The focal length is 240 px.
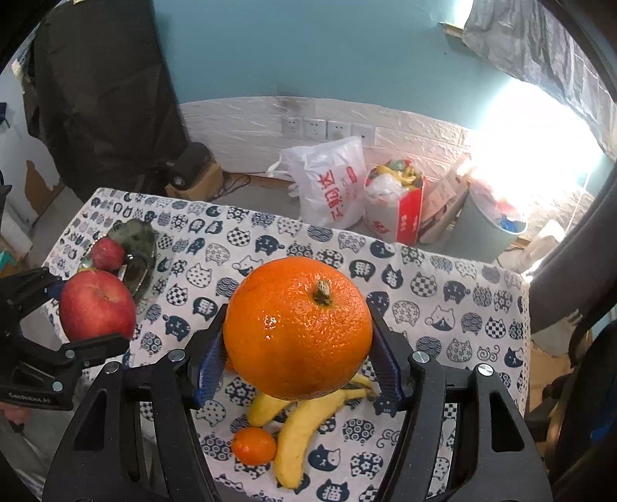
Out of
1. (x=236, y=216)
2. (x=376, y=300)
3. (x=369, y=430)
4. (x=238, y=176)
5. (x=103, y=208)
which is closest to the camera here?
(x=369, y=430)

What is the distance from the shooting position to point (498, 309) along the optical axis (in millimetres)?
272

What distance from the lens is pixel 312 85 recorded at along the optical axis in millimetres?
645

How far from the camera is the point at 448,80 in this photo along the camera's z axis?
1.500 feet

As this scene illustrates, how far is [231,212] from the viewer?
41.5cm

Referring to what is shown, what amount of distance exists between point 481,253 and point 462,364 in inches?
20.98

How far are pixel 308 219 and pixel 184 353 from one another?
0.754m

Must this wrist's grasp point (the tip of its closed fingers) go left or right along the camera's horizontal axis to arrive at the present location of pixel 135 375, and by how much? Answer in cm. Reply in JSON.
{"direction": "left", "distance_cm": 5.8}

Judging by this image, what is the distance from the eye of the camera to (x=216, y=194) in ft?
3.472

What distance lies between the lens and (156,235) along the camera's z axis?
0.437 meters

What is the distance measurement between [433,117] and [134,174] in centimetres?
111.9

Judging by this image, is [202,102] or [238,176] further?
[238,176]

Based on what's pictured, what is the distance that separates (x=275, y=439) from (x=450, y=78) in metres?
0.893

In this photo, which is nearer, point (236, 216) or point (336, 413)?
point (336, 413)

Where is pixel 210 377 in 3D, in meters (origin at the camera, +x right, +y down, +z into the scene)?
(-0.033, 0.048, 0.076)

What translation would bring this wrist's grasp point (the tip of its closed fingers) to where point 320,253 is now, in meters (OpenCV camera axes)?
(0.033, -0.031, 0.239)

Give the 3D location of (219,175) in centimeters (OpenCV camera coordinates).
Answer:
(-37.9, -35.4, 105.5)

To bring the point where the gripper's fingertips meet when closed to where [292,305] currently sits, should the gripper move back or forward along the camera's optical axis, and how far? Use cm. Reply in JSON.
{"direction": "back", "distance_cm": 4.7}

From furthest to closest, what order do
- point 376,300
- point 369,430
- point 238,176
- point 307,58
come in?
1. point 238,176
2. point 307,58
3. point 376,300
4. point 369,430

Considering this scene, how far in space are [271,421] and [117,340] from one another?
20.8cm

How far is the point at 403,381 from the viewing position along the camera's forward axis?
0.063m

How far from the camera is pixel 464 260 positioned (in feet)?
1.081

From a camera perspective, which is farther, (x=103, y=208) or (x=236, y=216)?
(x=103, y=208)

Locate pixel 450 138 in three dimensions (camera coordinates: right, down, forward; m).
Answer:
(0.499, -0.364, 0.599)

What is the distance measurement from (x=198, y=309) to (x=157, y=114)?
90.4 cm

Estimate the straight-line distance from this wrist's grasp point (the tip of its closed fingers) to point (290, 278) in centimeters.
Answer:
4.6

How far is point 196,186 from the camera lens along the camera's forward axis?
943 mm
